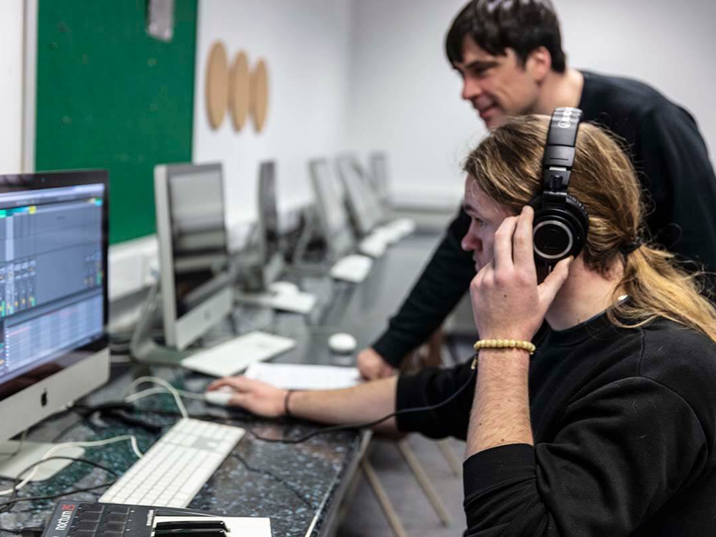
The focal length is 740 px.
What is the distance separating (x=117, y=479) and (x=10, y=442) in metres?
0.25

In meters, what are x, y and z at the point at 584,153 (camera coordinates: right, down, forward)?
(0.32, -0.16, 1.07)

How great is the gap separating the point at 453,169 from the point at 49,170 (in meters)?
1.07

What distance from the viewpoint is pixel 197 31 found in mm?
2624

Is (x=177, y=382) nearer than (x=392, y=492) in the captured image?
Yes

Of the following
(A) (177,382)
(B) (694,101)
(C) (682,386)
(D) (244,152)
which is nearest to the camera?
(C) (682,386)

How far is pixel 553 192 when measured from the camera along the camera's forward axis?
103 centimetres

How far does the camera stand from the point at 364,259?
11.5 ft

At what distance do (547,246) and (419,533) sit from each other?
180 cm

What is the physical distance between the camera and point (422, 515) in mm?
2698

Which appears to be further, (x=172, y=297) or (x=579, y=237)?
(x=172, y=297)

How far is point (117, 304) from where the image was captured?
212cm

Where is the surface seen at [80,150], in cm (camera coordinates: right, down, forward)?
(-71, -30, 190)

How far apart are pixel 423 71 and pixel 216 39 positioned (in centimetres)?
303

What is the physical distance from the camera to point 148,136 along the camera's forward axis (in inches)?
90.8

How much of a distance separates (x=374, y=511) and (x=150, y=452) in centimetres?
159

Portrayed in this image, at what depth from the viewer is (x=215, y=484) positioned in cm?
120

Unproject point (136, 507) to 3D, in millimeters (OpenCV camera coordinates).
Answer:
(-300, 324, 1004)

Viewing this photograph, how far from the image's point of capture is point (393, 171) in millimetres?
5841

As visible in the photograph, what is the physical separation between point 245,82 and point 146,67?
94 cm

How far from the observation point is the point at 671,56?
204 inches

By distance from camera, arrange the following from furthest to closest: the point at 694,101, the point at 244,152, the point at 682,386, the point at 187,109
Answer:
1. the point at 694,101
2. the point at 244,152
3. the point at 187,109
4. the point at 682,386

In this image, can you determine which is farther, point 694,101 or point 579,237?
point 694,101
